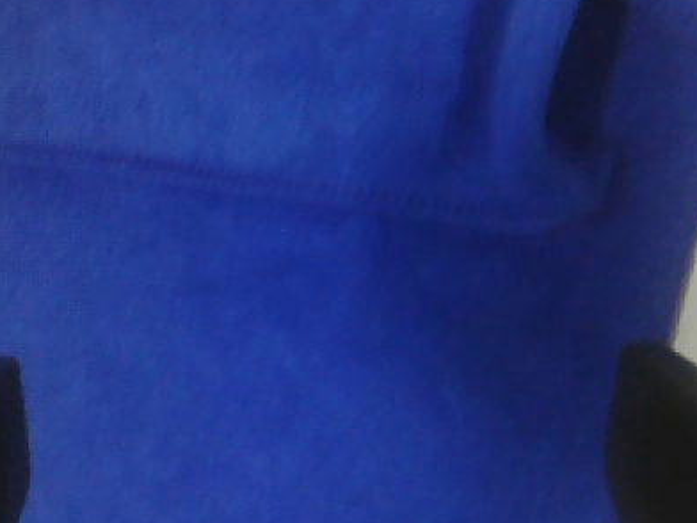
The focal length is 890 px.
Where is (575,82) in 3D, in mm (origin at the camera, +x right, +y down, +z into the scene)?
(43, -34, 170)

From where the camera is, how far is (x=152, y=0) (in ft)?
0.664

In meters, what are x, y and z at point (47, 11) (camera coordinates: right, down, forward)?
(-0.074, -0.062, 0.213)

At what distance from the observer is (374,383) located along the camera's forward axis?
0.190 meters

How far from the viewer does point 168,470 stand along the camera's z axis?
0.210 meters

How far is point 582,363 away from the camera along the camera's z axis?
0.175 m

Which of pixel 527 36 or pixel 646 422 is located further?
pixel 527 36

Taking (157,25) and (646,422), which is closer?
(646,422)

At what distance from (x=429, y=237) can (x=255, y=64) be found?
5.5cm

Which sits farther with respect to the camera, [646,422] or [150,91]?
[150,91]

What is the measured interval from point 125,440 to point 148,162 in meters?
0.066

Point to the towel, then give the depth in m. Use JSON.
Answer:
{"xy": [203, 287], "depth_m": 0.203}

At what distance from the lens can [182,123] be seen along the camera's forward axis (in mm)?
202

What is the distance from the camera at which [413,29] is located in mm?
180

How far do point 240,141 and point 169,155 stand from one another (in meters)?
0.019

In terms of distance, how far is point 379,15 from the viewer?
0.600 ft

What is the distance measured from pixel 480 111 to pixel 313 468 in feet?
0.276

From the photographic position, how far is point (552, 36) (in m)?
0.170
